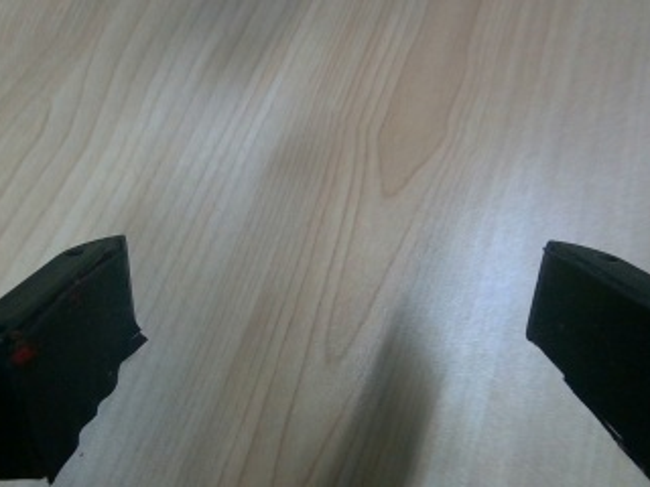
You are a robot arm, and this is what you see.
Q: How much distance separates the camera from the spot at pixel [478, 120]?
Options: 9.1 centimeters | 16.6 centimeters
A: 16.6 centimeters
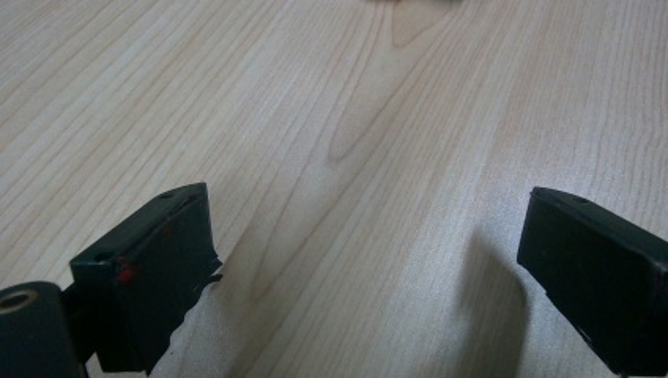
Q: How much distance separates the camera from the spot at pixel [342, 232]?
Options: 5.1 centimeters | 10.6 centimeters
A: 10.6 centimeters
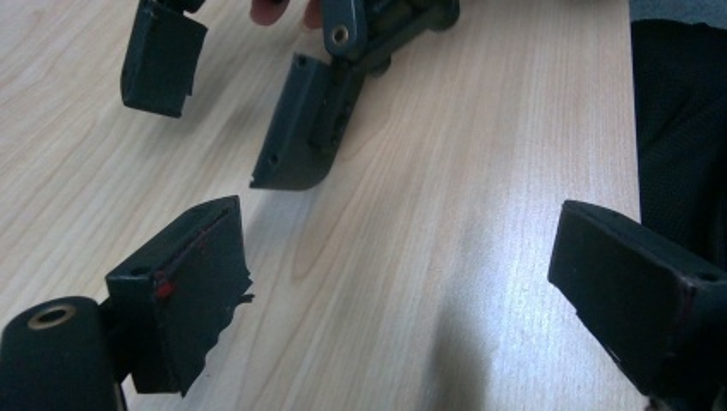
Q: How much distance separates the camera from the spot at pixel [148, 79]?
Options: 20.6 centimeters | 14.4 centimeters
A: 14.4 centimeters
